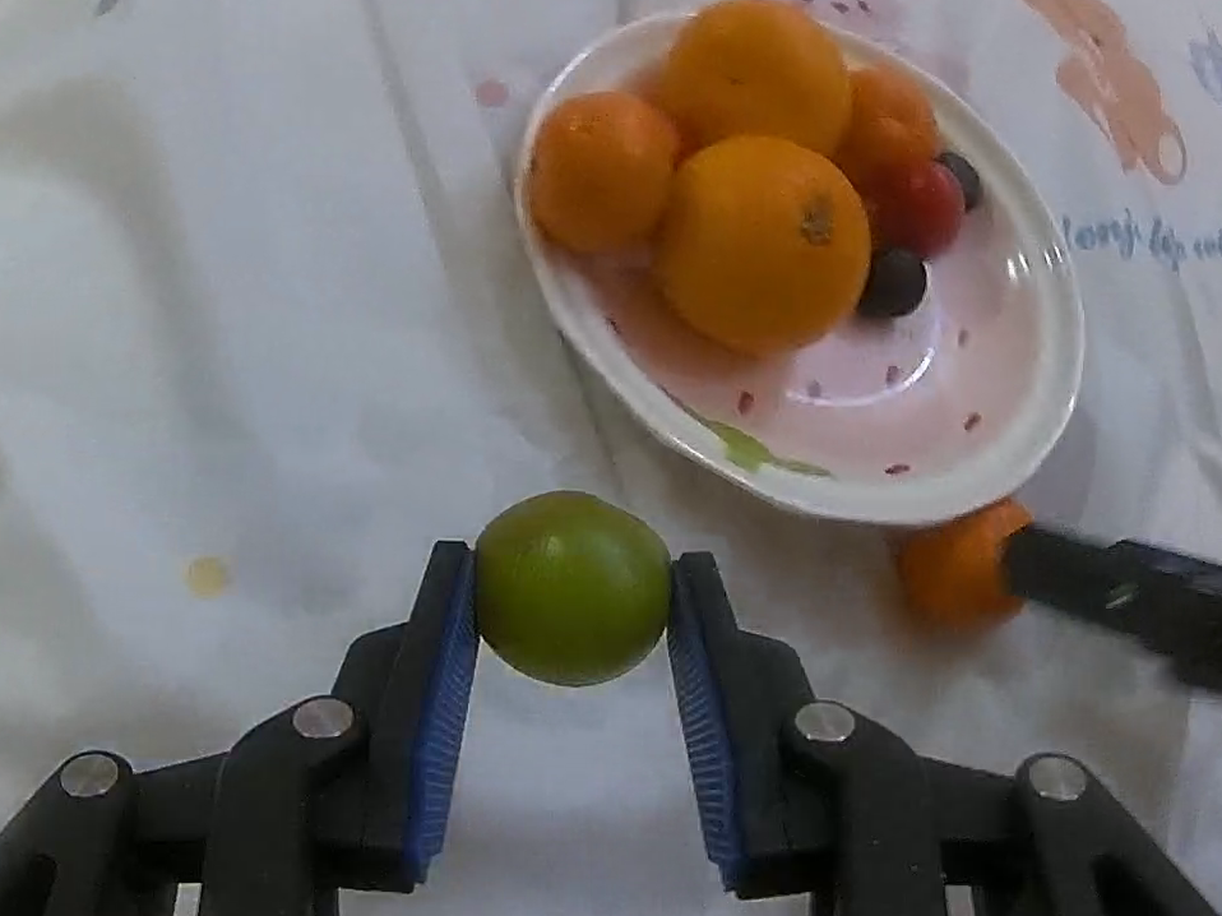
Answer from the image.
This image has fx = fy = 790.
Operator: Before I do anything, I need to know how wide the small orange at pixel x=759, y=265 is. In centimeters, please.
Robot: My estimate is 5.7 cm.
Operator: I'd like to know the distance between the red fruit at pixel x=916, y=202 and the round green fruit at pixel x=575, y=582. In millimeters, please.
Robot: Around 191 mm, point to point.
